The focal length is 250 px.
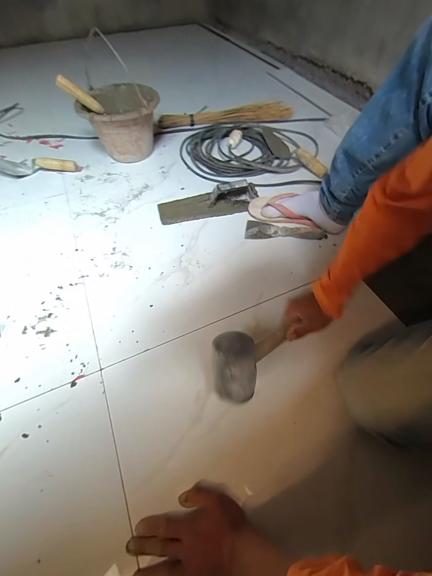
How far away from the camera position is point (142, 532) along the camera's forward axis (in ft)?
1.138

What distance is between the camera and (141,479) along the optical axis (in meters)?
0.381

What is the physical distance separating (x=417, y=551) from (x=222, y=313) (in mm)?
443

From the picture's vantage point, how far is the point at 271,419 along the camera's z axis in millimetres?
434

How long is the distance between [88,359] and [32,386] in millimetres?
104

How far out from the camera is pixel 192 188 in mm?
803

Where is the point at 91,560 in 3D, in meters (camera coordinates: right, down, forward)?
(-0.169, 0.371, 0.341)

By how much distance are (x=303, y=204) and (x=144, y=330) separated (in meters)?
0.506

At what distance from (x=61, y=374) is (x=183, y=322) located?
250 mm

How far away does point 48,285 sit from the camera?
0.598 meters

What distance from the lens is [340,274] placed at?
0.405m

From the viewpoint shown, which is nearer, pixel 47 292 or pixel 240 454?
pixel 240 454

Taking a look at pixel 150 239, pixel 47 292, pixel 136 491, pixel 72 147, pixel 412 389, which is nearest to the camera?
pixel 412 389

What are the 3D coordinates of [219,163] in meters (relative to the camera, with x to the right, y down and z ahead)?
(0.012, -0.418, 0.840)

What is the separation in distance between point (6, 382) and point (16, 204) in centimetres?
58.0

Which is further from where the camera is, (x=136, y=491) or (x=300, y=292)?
(x=300, y=292)

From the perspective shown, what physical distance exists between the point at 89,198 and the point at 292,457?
85.0 cm

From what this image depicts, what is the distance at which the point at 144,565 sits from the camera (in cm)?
33.3

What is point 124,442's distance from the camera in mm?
404

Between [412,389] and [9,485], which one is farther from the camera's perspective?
[9,485]

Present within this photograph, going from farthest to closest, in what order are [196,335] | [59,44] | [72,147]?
[59,44], [72,147], [196,335]

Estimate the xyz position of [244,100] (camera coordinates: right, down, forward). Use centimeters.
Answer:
(20.0, -129.8, 172.9)

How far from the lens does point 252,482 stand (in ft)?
1.247
